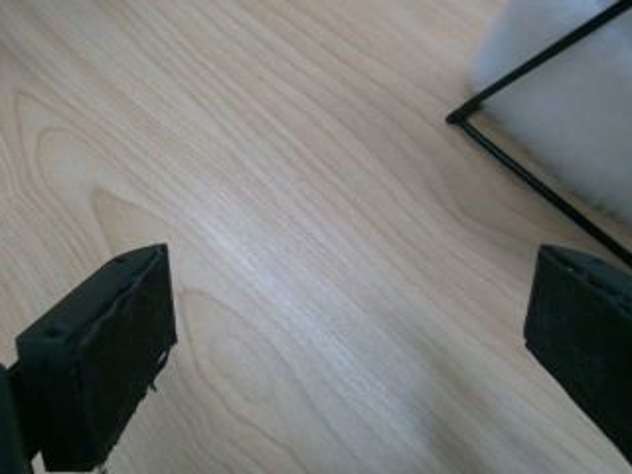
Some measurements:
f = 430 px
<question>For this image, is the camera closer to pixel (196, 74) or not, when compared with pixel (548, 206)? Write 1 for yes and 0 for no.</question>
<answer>0</answer>
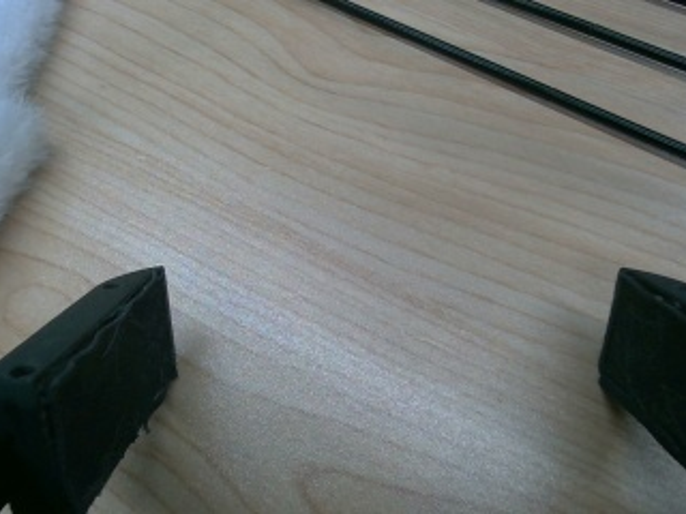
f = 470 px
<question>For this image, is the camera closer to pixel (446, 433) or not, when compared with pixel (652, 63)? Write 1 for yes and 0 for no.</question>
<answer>1</answer>
